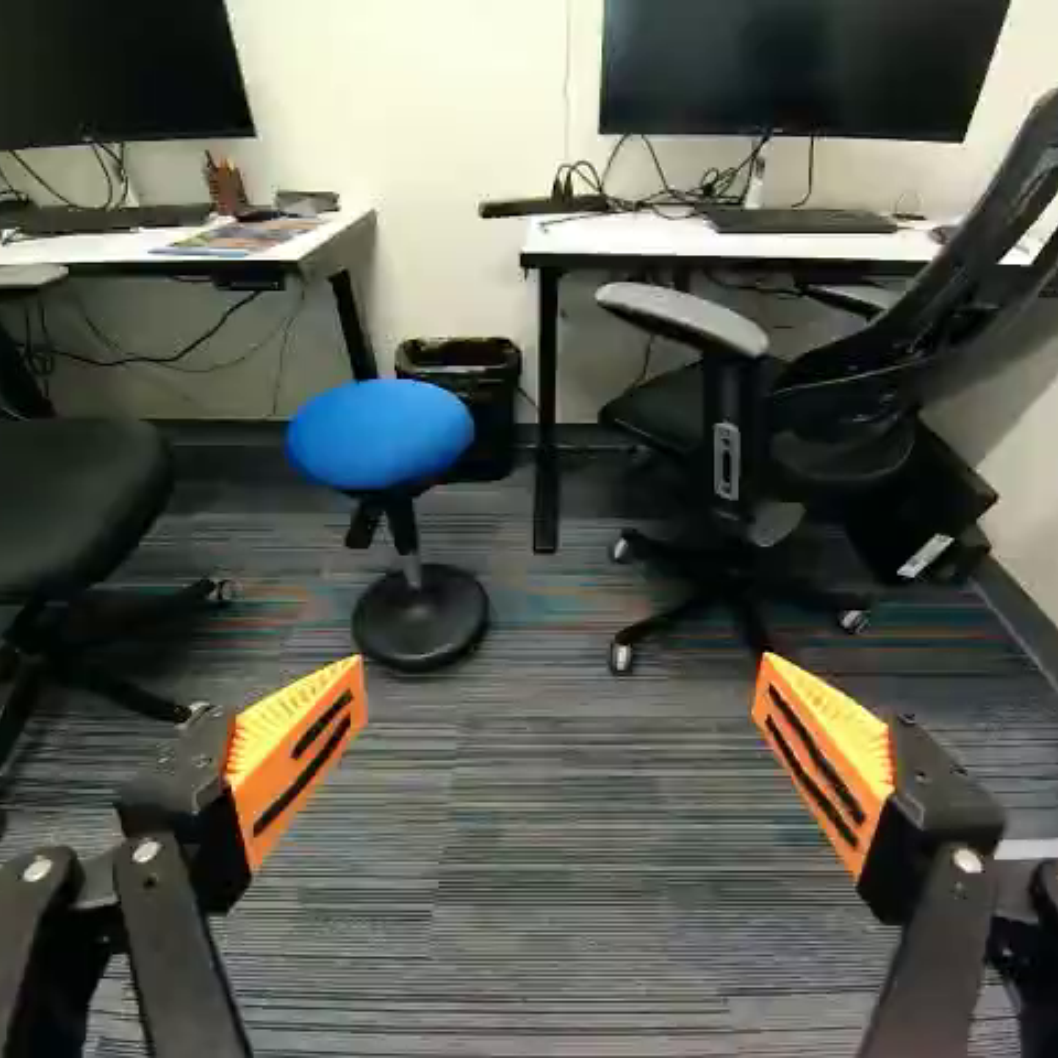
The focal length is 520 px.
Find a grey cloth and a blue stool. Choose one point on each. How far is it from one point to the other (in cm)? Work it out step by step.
Grey cloth: pixel (662, 309), depth ≈ 70.5 cm
Blue stool: pixel (382, 439), depth ≈ 82.4 cm
Offset across the image ≈ 44.1 cm
Depth offset = 82.4 − 70.5 = 11.9 cm
Distance = √(offset across the image² + depth offset²) = √(44.1² + 11.9²) = 45.7 cm
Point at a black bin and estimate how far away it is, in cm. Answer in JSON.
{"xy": [479, 369], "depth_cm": 150.1}
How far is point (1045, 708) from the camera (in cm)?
111.2
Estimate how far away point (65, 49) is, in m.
1.07
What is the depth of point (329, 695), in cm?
16.7
